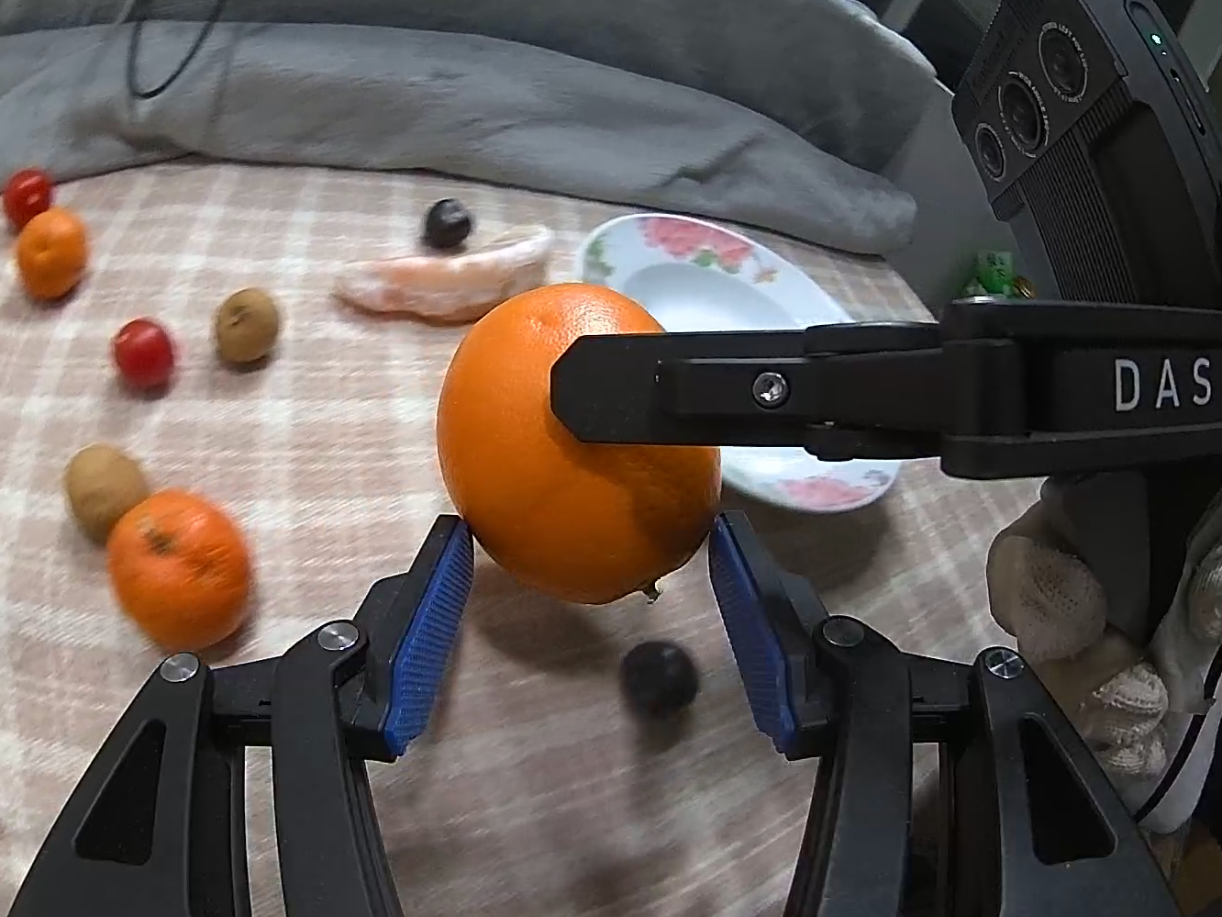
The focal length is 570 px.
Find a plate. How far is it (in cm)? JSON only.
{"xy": [698, 276], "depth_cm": 29.5}
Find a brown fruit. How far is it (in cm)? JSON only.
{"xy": [245, 327], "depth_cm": 16.5}
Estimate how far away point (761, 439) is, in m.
0.08
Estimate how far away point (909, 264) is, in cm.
63.0
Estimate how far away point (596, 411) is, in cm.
9.6
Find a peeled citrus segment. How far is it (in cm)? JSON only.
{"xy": [469, 285], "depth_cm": 22.1}
